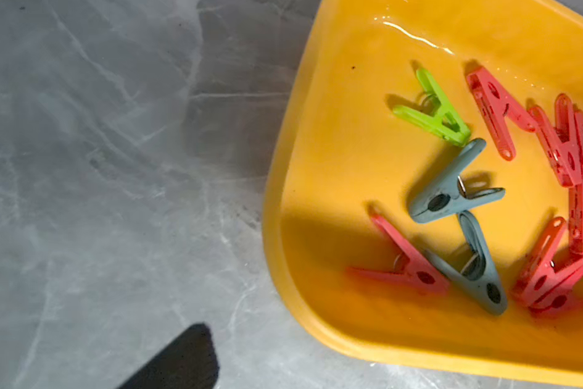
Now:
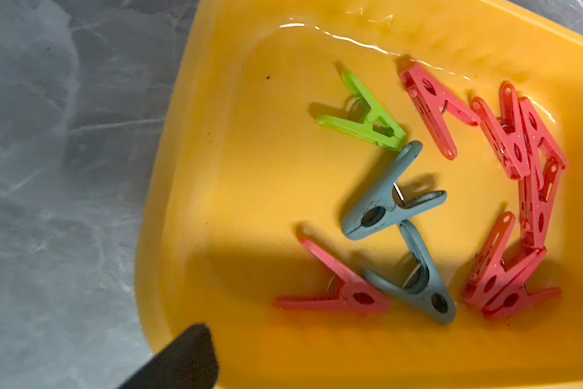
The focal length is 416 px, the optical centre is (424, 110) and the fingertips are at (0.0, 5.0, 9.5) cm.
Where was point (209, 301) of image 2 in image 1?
[293, 259]
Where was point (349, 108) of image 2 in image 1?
[421, 102]
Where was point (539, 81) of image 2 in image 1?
out of view
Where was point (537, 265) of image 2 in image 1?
out of view
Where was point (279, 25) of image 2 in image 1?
[368, 22]
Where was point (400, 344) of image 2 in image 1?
[456, 323]
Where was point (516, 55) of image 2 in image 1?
[576, 68]
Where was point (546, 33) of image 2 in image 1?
out of view
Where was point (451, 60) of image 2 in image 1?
[514, 68]
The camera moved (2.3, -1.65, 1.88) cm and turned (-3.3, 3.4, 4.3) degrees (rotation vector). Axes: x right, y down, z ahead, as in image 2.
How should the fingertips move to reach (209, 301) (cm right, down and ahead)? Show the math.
Match in image 1: (293, 259)
Lens distortion: small
With the camera's turn undone = (293, 259) rotated by (3.3, -3.4, -4.3) degrees = (279, 245)
Disparity in x = 279 - 209 = 70 px
Pixels from centre = 279 - 424 = -145 px
Depth = (focal length × move right - pixels from centre × move ahead) / disparity = (416 × 2.3 - (-145) × 1.88) / 70 = (956.8 - (-272.6)) / 70 = 1229.4 / 70 = 17.6 cm
Right of the camera ≈ -9.1 cm
Down from the camera ≈ 7.6 cm
Offset = (right, down, depth) - fingertips = (-9.1, 7.6, 17.6) - (0.0, 5.0, 9.5) = (-9.1, 2.6, 8.1) cm
Between the fingers? no
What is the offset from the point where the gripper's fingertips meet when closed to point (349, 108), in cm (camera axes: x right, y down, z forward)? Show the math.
Match in image 1: (421, 102)
Lens distortion: small
With the camera's turn undone = (421, 102) rotated by (3.3, -3.4, -4.3) degrees = (395, 79)
Disparity in x = 395 - 349 = 46 px
Pixels from centre = 395 - 424 = -29 px
Depth = (focal length × move right - pixels from centre × move ahead) / disparity = (416 × 2.3 - (-29) × 1.88) / 46 = (956.8 - (-54.52)) / 46 = 1011.32 / 46 = 22.0 cm
Right of the camera = (x - centre x) × depth / focal length = (349 - 424) × 22.0 / 416 = -4.0 cm
Down from the camera = (y - centre y) × depth / focal length = (108 - 110) × 22.0 / 416 = -0.1 cm
Offset = (right, down, depth) - fingertips = (-4.0, -0.1, 22.0) - (0.0, 5.0, 9.5) = (-4.0, -5.1, 12.5) cm
Between the fingers? no
